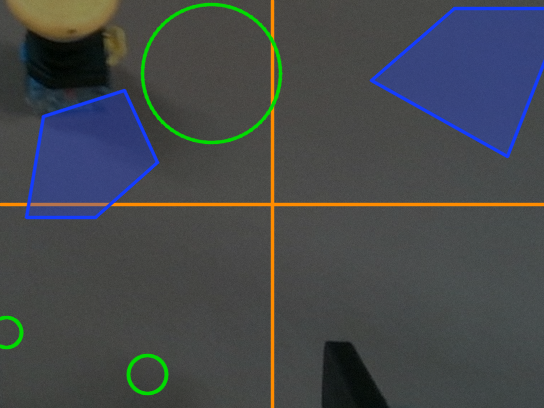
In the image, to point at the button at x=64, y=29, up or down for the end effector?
up
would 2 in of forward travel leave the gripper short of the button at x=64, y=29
nope
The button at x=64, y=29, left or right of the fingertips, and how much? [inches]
left by 1.3 in
